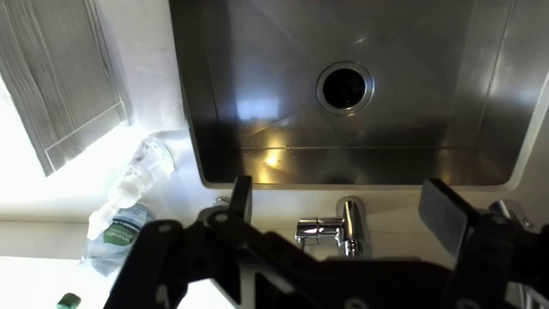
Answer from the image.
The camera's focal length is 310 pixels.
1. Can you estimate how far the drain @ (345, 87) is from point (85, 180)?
It comes to 56.6 cm.
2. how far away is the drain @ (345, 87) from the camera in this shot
Somewhere near 66.2 cm.
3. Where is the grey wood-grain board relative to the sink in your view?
The grey wood-grain board is next to the sink, on its left side in the view.
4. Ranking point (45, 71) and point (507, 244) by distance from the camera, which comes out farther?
Point (45, 71), I'd say.
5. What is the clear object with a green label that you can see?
A plastic bottle.
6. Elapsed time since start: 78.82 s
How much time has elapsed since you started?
78.82 seconds have elapsed since the start.
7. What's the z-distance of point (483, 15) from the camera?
Looks like 56.3 cm.
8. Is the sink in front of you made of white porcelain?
No, it's shiny metal.
